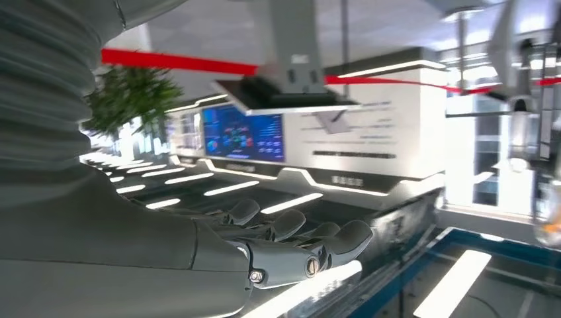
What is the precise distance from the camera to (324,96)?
1017mm

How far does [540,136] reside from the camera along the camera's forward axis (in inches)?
49.16

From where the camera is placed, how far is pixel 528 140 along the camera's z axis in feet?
4.137

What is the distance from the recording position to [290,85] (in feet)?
3.181

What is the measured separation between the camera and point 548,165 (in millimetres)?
1197

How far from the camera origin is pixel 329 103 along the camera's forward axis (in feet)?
3.332

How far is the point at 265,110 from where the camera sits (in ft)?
2.890

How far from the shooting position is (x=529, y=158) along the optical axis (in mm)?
1255

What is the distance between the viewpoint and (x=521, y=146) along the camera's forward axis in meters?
1.274
